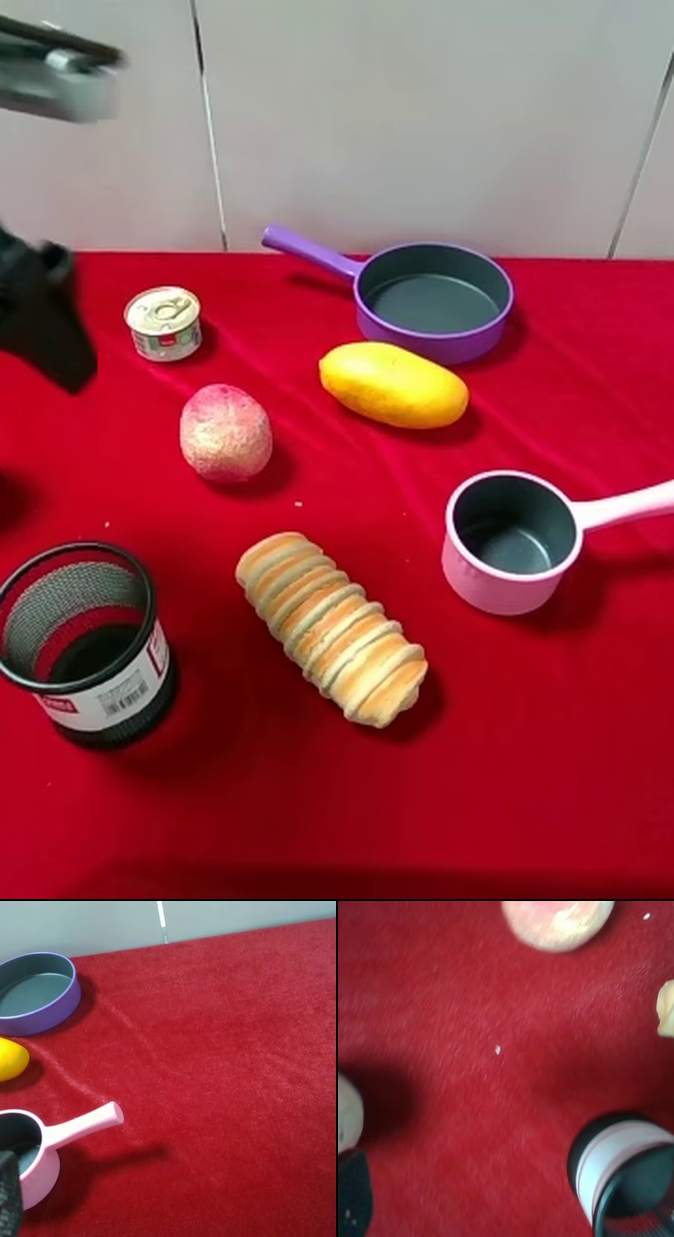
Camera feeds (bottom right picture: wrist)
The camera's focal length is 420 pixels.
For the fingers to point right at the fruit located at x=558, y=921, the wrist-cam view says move up.
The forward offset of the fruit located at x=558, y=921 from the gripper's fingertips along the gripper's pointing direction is 0.159 m.
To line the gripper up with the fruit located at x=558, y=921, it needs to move 0.010 m to the right.
